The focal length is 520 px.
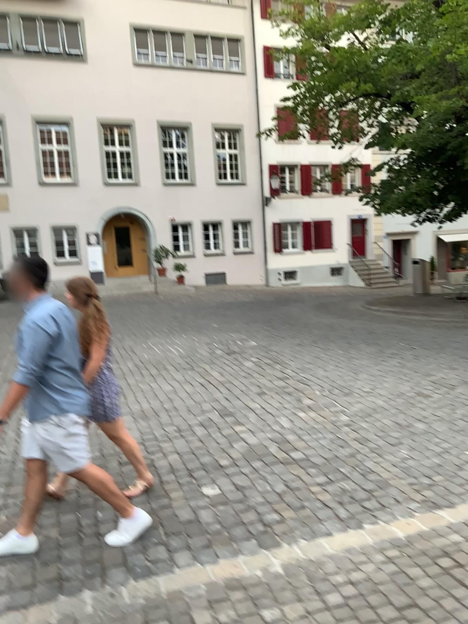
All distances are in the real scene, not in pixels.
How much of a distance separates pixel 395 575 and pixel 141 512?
64.5 inches

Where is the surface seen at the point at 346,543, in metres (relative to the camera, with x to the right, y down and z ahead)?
(0.67, 1.41, 3.15)

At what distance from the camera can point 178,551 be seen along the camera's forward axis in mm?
3137

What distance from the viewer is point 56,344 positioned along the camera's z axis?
2.88m

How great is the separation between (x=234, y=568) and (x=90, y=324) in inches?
70.9

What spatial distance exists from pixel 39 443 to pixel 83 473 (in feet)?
1.07

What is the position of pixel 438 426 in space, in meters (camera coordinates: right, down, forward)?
(1.93, 1.10, 4.92)

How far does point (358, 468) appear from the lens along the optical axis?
4133 mm

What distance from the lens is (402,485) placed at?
384 centimetres

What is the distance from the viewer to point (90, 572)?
2.95 meters

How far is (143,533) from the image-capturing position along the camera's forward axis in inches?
129

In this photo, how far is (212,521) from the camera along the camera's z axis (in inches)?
135

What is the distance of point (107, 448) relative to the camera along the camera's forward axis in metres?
4.62

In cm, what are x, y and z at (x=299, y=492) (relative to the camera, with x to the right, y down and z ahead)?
(47, 132, 378)

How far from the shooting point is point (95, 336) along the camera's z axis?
3.58m
